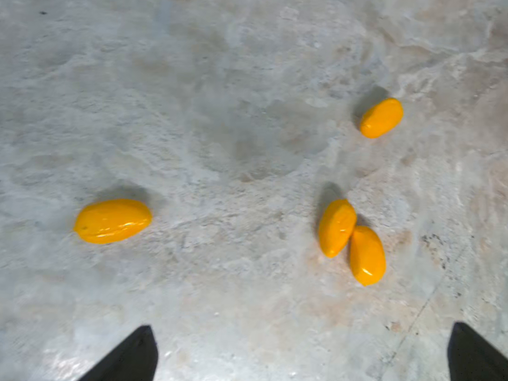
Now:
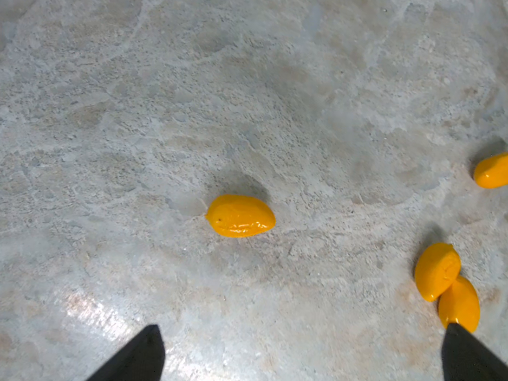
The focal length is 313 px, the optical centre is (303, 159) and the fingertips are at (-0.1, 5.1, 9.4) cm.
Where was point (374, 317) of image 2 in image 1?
[285, 287]
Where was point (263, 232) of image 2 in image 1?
[143, 231]
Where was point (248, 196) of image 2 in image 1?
[122, 199]
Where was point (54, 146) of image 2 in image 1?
out of view
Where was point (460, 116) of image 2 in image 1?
[338, 76]
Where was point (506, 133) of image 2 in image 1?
[387, 82]
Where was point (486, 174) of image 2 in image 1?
[367, 124]
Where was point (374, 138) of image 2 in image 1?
[253, 114]
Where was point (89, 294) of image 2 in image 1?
out of view
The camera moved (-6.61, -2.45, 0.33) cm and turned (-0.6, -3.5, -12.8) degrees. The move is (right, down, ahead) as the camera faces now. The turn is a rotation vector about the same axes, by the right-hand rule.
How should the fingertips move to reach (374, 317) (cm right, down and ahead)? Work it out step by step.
In image 1: (285, 287)
Lens distortion: small
With the camera's turn undone = (285, 287) rotated by (0.6, 3.5, 12.8) degrees = (277, 278)
Disparity in x = 277 - 374 = -97 px
Pixels from centre = 277 - 303 = -26 px
Depth = (focal length * move right - pixels from centre * move ahead) / disparity = (313 * (-6.61) - (-26) * 0.33) / (-97) = (-2068.93 - (-8.58)) / (-97) = -2060.35 / (-97) = 21.2 cm
Right of the camera: about 4.8 cm
Down from the camera: about 10.0 cm
Offset = (right, down, depth) - fingertips = (4.8, 10.0, 21.2) - (-0.1, 5.1, 9.4) = (4.9, 4.9, 11.8) cm
Would closing now pinch that exact spot? no
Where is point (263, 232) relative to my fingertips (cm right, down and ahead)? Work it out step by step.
In image 1: (143, 231)
Lens distortion: small
With the camera's turn undone = (143, 231) rotated by (0.6, 3.5, 12.8) degrees = (155, 192)
Disparity in x = 155 - 263 = -108 px
Pixels from centre = 155 - 303 = -148 px
Depth = (focal length * move right - pixels from centre * move ahead) / disparity = (313 * (-6.61) - (-148) * 0.33) / (-108) = (-2068.93 - (-48.84)) / (-108) = -2020.09 / (-108) = 18.7 cm
Right of the camera: about -2.4 cm
Down from the camera: about 4.0 cm
Offset = (right, down, depth) - fingertips = (-2.4, 4.0, 18.7) - (-0.1, 5.1, 9.4) = (-2.3, -1.1, 9.3) cm
Would closing now pinch that exact spot? no
